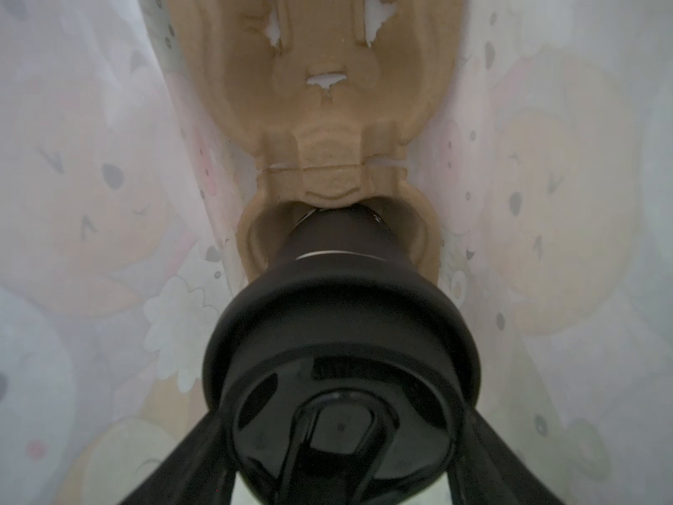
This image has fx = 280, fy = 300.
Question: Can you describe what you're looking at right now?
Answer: I see a black lidded cup in front of a brown molded-pulp carrier, on a pale surface printed with cartoon shapes.

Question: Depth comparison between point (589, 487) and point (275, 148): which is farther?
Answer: That's point (589, 487).

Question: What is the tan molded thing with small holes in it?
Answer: A pulp cup carrier

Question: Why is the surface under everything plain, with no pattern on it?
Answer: It isn't plain; it has a pale pattern of cartoon faces and shapes.

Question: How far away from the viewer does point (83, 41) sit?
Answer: It's roughly 13.9 centimeters from the lens.

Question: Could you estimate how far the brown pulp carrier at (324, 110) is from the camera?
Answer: About 12.3 centimeters.

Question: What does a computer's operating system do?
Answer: It manages the computer's hardware and lets other programs run on it.

